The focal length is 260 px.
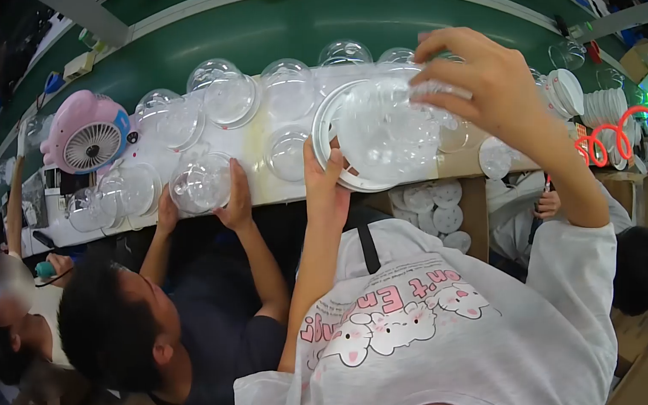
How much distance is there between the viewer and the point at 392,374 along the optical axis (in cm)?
21.4

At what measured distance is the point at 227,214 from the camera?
1.881 ft

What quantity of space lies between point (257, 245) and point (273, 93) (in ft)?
1.244

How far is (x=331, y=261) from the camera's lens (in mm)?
374

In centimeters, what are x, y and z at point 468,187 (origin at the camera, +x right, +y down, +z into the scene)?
(54.1, -6.4, 88.1)

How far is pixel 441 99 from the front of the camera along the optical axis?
0.589 ft

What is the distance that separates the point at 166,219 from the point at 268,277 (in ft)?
0.979

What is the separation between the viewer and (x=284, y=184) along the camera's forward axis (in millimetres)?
629

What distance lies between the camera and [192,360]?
1.331ft

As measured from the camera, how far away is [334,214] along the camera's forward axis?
1.125 feet

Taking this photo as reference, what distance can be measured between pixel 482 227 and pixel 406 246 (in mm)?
540

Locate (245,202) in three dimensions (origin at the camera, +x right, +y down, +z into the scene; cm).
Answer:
(-18.3, -0.3, 59.6)

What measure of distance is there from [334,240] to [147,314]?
0.321m

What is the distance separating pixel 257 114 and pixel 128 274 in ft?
1.544

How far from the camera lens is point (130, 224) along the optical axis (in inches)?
24.34

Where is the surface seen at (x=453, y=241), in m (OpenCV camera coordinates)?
(0.491, 0.146, 0.901)

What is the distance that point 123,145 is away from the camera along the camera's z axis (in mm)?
553
